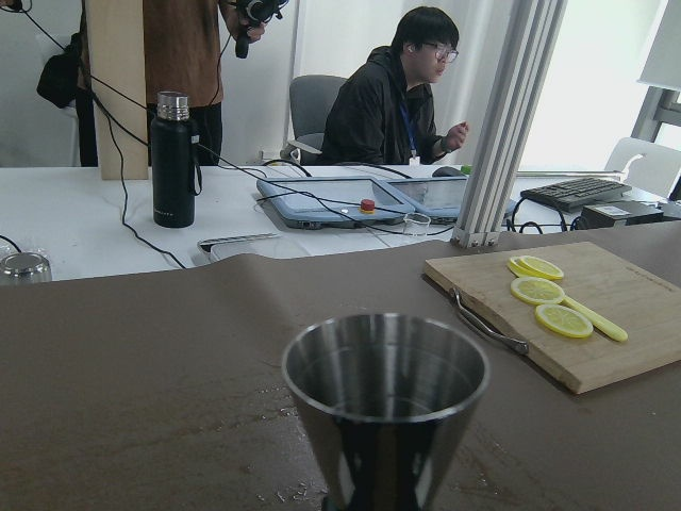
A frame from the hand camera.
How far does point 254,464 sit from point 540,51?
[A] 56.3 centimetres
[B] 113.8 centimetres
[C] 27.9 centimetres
[A]
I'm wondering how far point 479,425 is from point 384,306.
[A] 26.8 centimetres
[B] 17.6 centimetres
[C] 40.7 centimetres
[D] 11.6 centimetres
[B]
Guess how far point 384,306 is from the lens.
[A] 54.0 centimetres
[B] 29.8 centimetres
[A]
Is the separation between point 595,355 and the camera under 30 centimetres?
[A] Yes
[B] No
[B]
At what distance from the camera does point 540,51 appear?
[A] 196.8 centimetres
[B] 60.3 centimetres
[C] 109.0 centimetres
[B]
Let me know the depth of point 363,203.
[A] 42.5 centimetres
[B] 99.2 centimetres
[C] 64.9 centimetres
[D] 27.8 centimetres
[B]
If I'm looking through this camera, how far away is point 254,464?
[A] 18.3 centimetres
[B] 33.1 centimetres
[B]
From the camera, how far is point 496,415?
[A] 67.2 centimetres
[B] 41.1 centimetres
[B]
